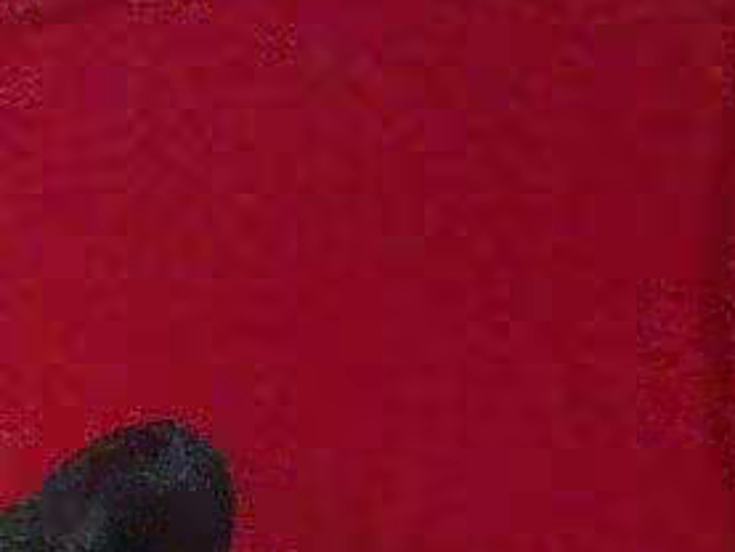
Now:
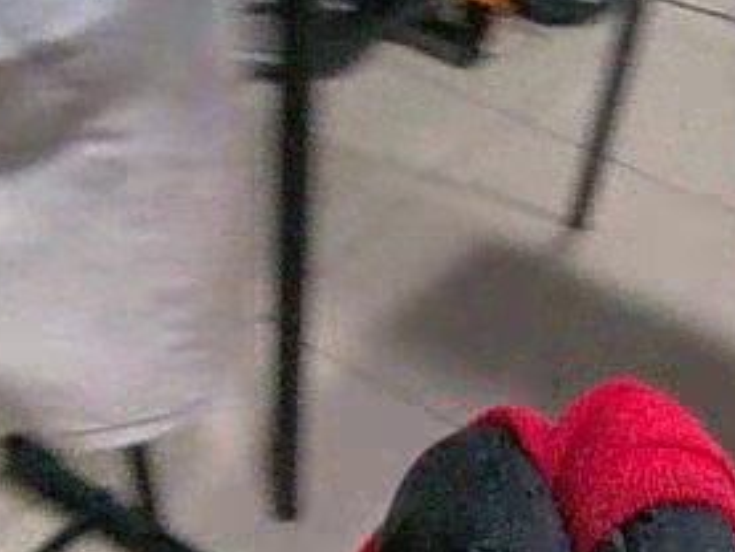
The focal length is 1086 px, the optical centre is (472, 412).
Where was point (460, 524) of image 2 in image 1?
on the gripper
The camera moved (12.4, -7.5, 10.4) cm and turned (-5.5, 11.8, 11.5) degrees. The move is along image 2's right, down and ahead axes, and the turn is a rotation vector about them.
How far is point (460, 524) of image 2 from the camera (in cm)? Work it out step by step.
In image 1: it moves with the camera, so can't triangulate
Depth by eye ≈ 7.3 cm
